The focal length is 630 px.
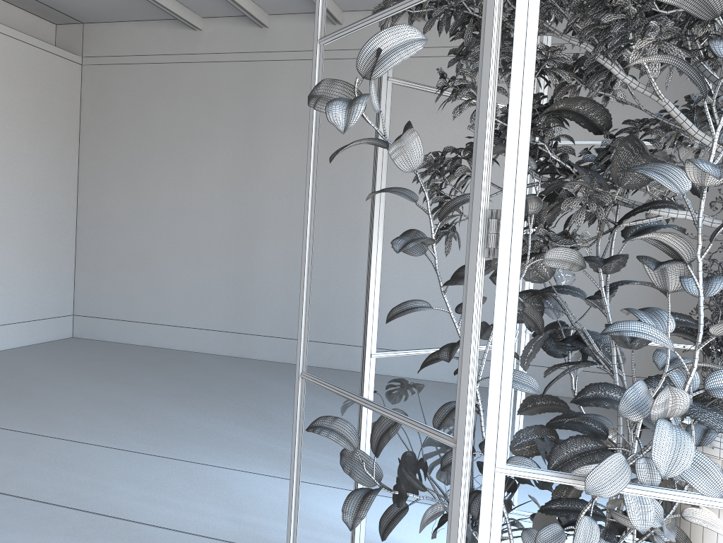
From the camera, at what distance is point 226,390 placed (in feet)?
20.9

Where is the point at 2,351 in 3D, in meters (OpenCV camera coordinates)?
(-4.35, 0.97, 7.58)

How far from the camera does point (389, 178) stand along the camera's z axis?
744 cm

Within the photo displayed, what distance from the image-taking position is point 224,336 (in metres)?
8.13

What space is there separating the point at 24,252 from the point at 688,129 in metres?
7.88

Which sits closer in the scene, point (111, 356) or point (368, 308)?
point (368, 308)

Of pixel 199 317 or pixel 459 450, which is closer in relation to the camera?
pixel 459 450

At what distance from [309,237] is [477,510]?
0.98 m

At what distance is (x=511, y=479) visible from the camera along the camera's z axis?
2.70m

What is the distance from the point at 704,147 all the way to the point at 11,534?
3.92 m

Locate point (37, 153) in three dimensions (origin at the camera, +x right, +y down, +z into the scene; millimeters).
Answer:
(-4123, -1494, 7958)

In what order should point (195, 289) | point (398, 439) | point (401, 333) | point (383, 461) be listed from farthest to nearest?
point (195, 289)
point (401, 333)
point (398, 439)
point (383, 461)

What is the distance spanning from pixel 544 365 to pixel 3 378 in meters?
5.71

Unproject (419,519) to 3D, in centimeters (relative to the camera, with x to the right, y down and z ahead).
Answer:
(34, 146, 369)

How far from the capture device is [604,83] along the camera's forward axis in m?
2.10

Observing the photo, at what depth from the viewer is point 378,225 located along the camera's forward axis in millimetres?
2488

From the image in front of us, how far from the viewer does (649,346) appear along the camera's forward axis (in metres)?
6.70

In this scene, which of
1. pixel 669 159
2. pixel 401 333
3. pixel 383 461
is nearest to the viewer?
pixel 669 159

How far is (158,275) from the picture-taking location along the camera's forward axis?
8.38m

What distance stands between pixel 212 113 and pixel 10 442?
4.84 metres

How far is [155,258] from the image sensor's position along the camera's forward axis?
27.5 ft

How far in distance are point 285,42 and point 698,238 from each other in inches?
287

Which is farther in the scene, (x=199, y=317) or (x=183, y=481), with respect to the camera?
(x=199, y=317)
